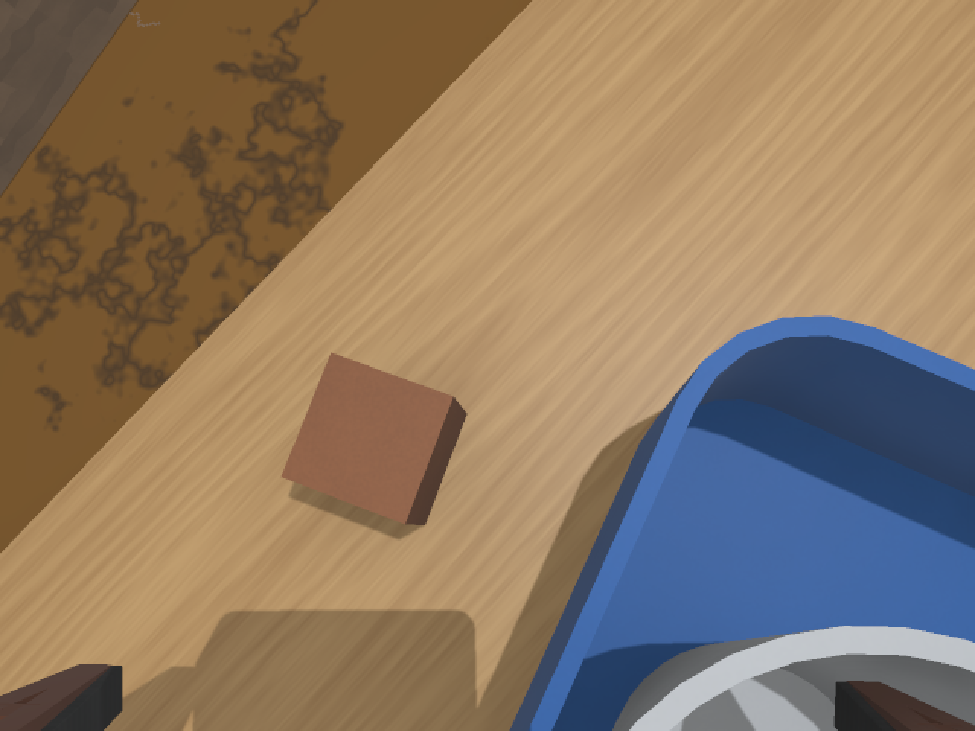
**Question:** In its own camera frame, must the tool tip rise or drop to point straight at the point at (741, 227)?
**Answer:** up

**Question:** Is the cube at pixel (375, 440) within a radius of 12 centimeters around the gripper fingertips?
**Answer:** yep

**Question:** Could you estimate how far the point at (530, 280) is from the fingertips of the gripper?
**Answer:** 10.5 centimeters

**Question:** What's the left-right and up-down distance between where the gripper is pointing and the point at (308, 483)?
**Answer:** 3.3 centimeters left, then 1.8 centimeters up

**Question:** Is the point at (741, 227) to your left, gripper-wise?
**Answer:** nope

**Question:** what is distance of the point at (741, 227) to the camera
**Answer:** 20.2 centimeters

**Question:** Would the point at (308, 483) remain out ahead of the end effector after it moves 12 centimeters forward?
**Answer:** nope

